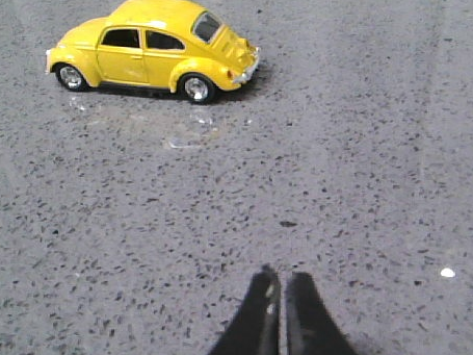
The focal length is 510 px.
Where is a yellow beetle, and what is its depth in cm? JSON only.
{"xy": [161, 43], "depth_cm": 24.8}
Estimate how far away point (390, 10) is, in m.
0.346
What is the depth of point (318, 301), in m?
0.099
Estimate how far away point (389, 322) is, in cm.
15.6
